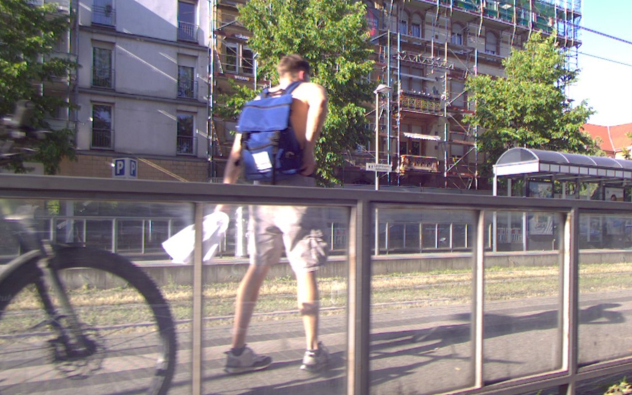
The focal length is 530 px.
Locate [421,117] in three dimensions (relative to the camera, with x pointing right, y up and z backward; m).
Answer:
(6.81, 4.91, -33.93)

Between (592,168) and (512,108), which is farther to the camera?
(512,108)

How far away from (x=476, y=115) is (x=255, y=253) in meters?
31.3

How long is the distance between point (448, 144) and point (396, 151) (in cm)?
528

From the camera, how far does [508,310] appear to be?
4471 mm

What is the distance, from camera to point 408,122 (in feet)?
110

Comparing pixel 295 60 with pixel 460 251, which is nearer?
pixel 460 251

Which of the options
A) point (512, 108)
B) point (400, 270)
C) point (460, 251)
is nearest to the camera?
point (460, 251)

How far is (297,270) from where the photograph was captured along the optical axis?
2.96 metres

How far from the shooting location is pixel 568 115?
3001cm

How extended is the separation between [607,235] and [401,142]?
766 inches

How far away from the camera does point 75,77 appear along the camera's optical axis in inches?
992

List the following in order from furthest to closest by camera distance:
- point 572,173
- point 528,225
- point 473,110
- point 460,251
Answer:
point 473,110
point 572,173
point 528,225
point 460,251

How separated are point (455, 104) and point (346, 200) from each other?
1333 inches

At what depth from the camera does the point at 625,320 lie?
4176mm

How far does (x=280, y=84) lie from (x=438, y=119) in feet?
109

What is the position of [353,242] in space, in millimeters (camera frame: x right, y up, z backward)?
(143, -159, -1952)

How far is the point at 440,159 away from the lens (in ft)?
113

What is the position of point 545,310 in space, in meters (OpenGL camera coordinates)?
(2.00, -0.94, -4.46)

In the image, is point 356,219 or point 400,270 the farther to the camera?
point 400,270

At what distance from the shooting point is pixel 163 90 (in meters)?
26.9

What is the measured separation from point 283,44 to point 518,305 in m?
3.18

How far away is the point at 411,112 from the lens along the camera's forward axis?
33660 mm
